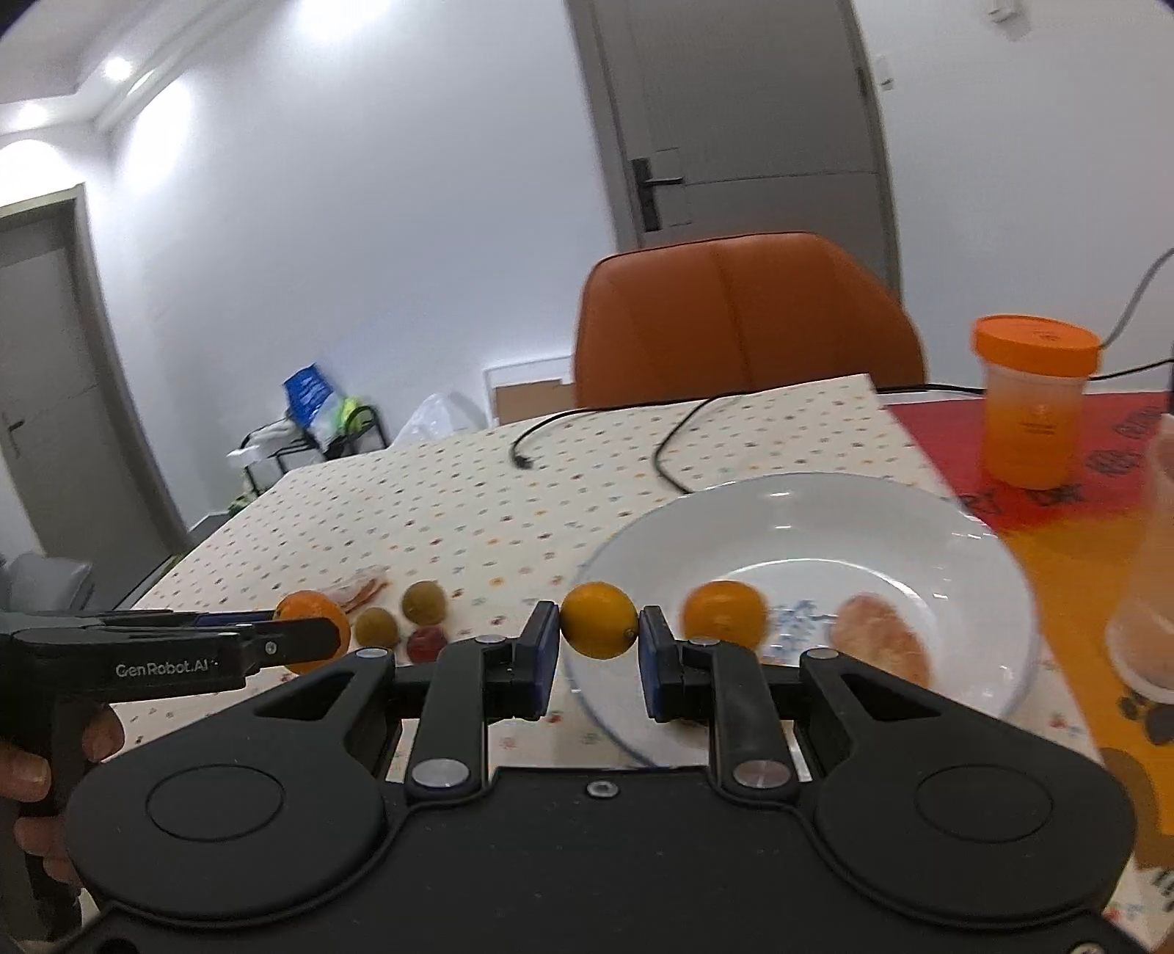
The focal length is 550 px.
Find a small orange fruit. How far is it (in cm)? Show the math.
Location: (727, 610)
Edge pixels: (683, 605), (767, 619)
Size in the image = sqrt((767 - 683)^2 + (619 - 605)^2) = 85 px
Actual size ≈ 3.6 cm
Distance from the camera = focal length * actual size / size in the image = 550 * 3.6 / 85 = 23.3 cm
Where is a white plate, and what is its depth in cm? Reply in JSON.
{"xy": [813, 541], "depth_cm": 28.3}
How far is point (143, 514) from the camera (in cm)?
207.9
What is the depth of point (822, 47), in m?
1.18
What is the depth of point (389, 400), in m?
1.94
